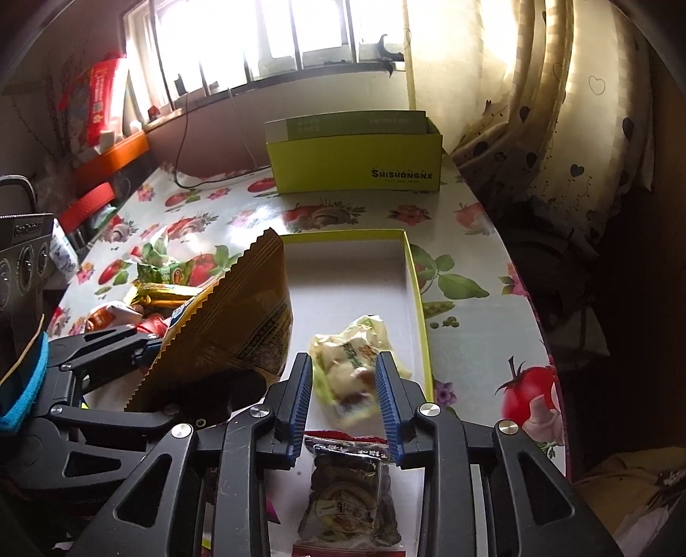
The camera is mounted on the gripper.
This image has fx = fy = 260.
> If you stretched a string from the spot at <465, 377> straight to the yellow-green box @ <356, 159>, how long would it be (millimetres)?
333 mm.
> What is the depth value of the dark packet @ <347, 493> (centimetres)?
11.3 cm.
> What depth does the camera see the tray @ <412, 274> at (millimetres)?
212 mm.
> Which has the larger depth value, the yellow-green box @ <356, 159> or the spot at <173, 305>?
The yellow-green box @ <356, 159>.
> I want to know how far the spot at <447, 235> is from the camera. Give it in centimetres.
29.9 cm.
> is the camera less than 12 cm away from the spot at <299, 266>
Nope.
